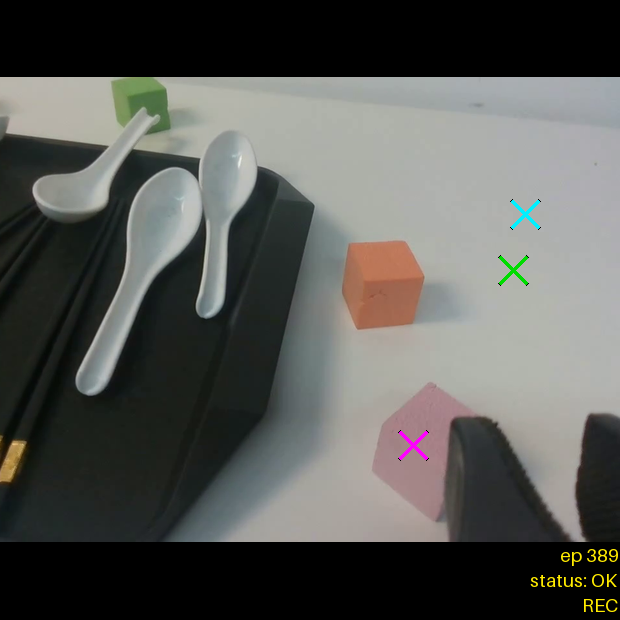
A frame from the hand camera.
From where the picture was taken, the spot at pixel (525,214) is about 0.445 metres away.
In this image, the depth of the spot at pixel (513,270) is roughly 0.391 metres.
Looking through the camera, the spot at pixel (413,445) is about 0.238 metres away.
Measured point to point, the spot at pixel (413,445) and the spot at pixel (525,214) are 0.270 metres apart.
